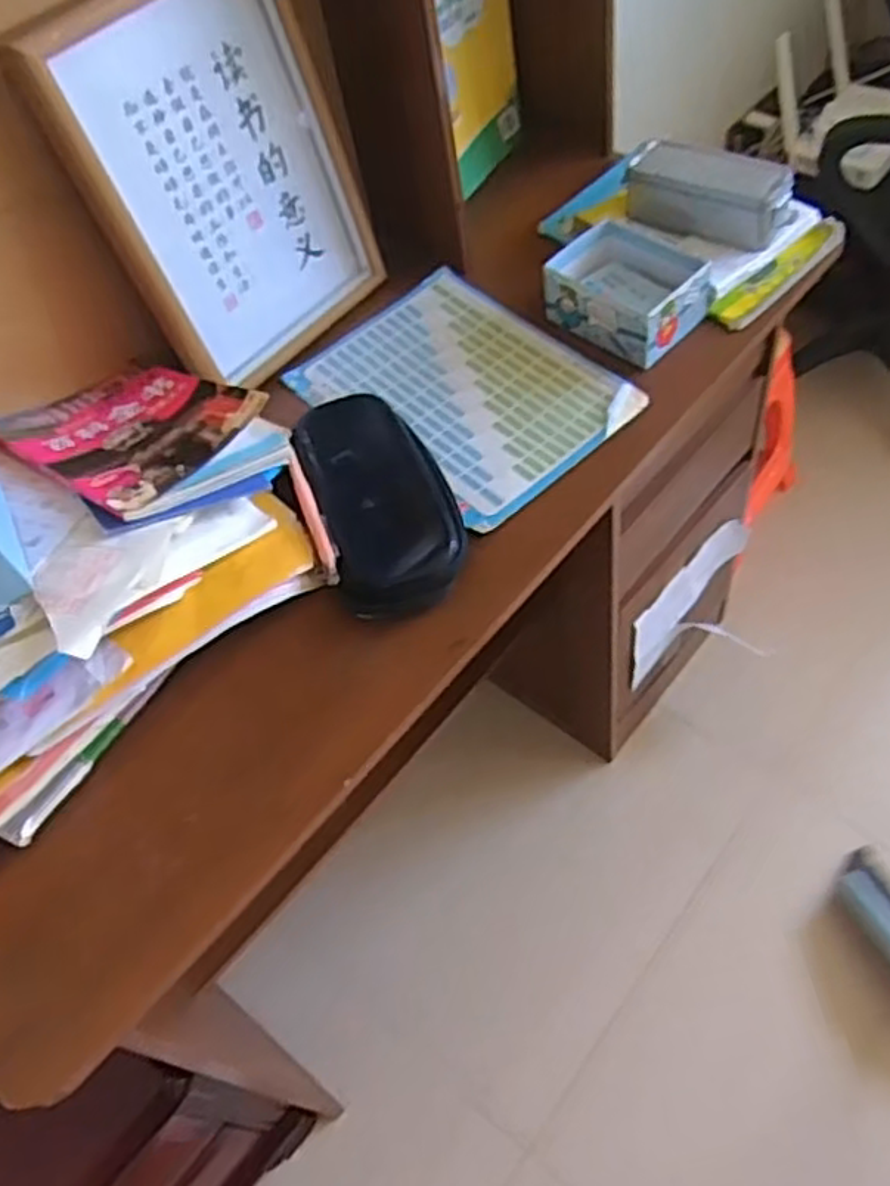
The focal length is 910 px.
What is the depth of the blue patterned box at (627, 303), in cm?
85.8
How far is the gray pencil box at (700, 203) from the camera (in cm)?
89.6
